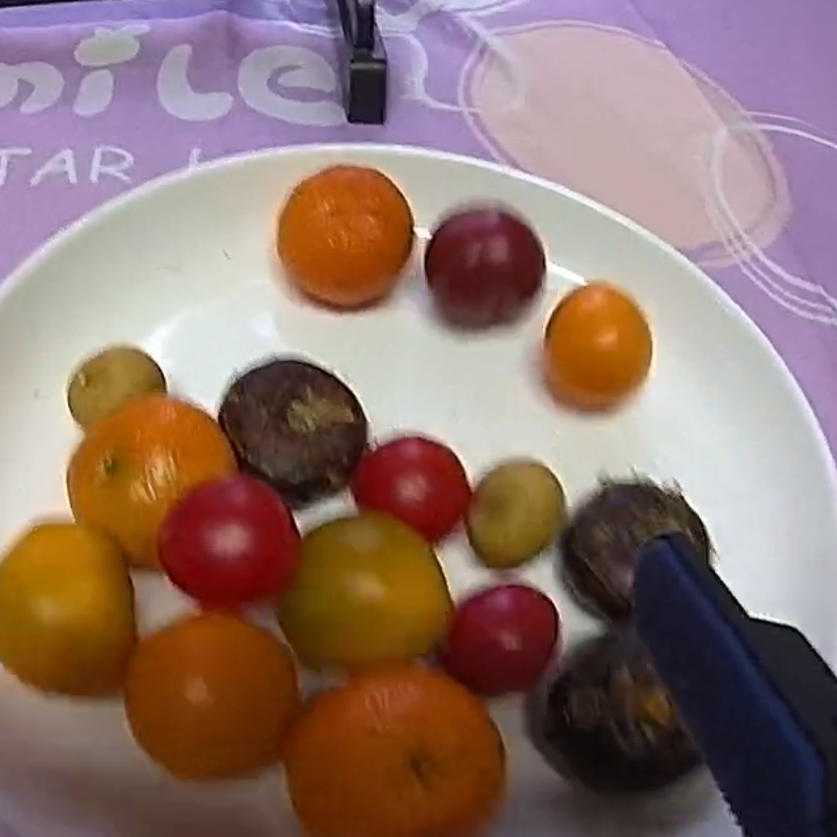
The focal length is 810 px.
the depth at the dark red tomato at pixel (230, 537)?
6.2 inches
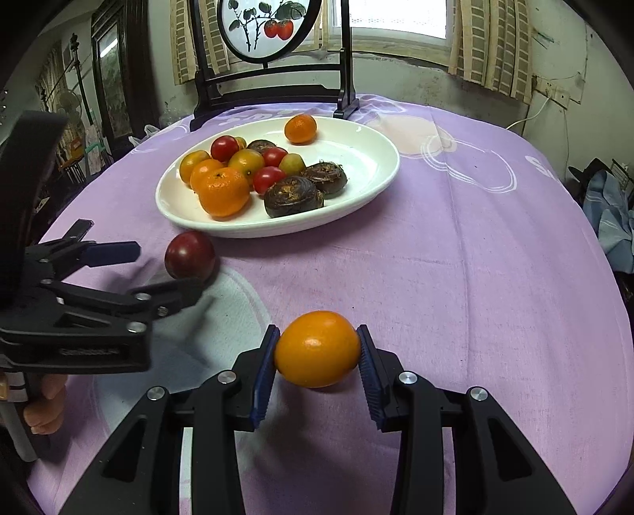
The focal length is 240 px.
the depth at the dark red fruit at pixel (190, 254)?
5.8 inches
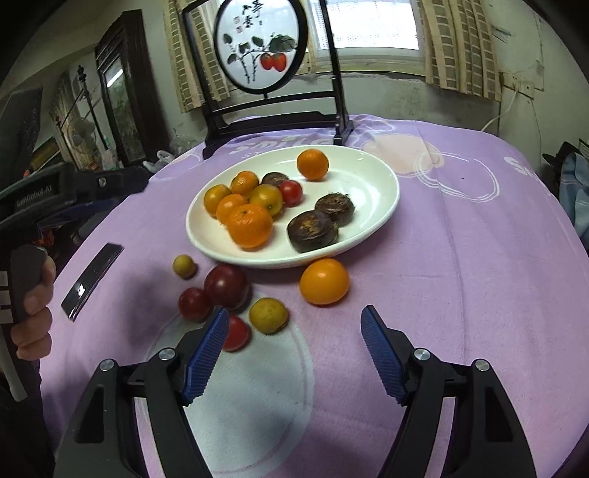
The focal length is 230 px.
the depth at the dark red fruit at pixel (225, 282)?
6.7 inches
